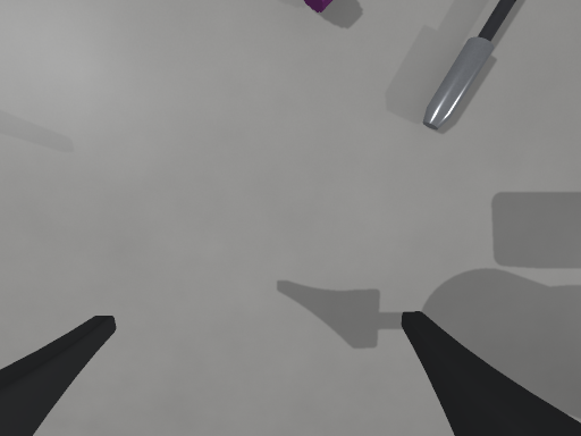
How far from the camera would you say the plug at pixel <465, 69> is (inches)? Number only.
5.2
How far from the camera would you say the spot at pixel <243, 427> is (inches)? Number only.
7.8
How far from the camera would you say the spot at pixel <500, 276> is (inches)? Number only.
6.8
How far from the camera would you say the spot at pixel <198, 345> is (inches)? Number only.
7.1
How far from the camera would you say the spot at pixel <250, 320> is (inches)? Number only.
7.0
How far from the camera would you say the spot at pixel <379, 346> is (inches)? Number only.
7.2
how far away is the spot at pixel <372, 419> from the plug at pixel <465, 69>
Measure in inches. Number only.
8.6
